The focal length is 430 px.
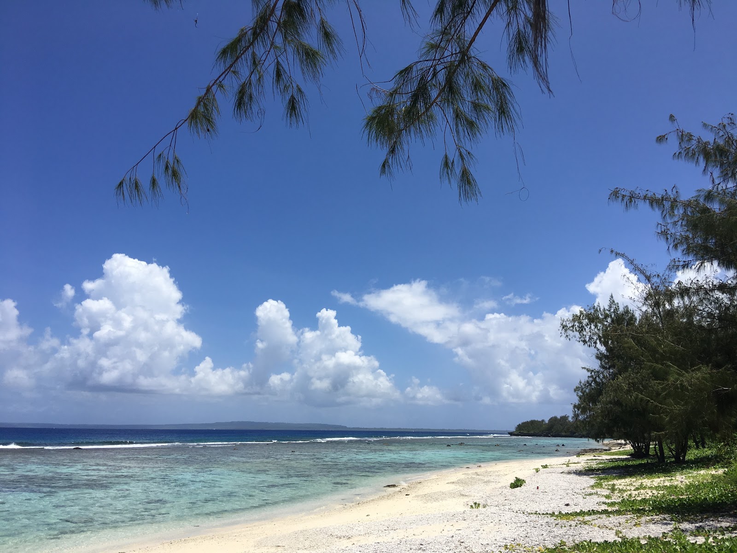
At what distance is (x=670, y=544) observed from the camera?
5629 millimetres

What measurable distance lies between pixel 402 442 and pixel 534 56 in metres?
81.2

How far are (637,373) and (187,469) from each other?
25.8 m

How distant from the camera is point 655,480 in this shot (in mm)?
12703

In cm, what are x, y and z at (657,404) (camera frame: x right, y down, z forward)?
(528, 234, 785)

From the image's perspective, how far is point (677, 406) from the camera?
7.08 m

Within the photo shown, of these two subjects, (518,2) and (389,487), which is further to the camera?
(389,487)

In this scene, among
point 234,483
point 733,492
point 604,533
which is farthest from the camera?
point 234,483

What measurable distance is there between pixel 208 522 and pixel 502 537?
9782 millimetres

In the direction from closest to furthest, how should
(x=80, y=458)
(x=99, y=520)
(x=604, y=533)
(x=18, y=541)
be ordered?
(x=604, y=533) < (x=18, y=541) < (x=99, y=520) < (x=80, y=458)

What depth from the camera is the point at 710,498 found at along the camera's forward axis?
336 inches

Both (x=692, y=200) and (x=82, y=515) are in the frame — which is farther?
(x=82, y=515)

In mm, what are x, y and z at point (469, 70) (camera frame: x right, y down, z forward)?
(893, -1828, 3803)

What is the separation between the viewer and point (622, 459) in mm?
23531

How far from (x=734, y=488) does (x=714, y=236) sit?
5.60 m

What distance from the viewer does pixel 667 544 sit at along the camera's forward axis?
5672mm

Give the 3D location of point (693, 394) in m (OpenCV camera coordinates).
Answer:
(5.21, 1.89, 6.86)

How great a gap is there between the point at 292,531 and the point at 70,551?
511cm

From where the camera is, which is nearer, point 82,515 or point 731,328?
point 731,328

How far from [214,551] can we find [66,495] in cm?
1201

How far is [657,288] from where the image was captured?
8.57 meters

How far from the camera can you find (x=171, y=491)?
1880cm

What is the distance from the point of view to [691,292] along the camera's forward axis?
7.24 meters
